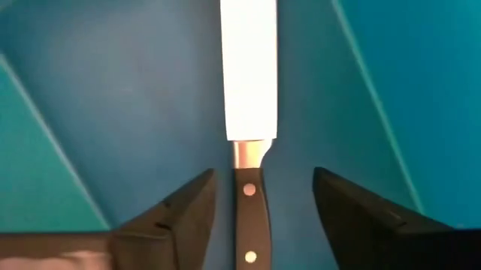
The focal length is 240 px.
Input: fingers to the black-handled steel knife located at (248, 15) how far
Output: 7.3 cm
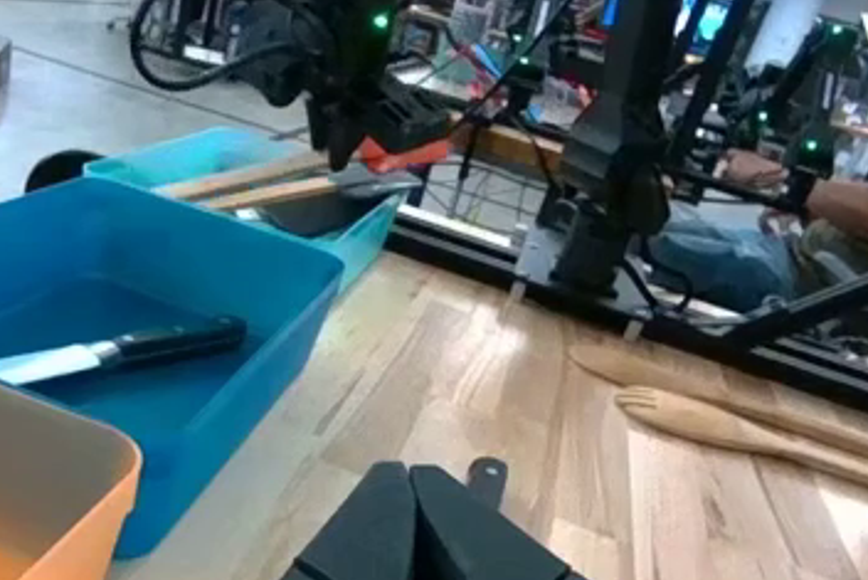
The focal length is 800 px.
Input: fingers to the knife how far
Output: 37.7 cm
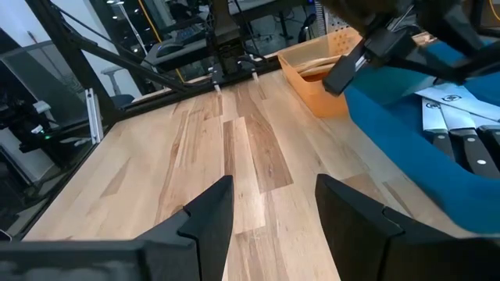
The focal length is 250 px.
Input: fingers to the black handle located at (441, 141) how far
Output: 26.3 cm
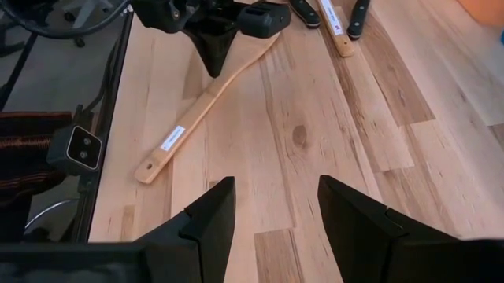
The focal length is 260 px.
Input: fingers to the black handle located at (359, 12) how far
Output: 36.1 cm
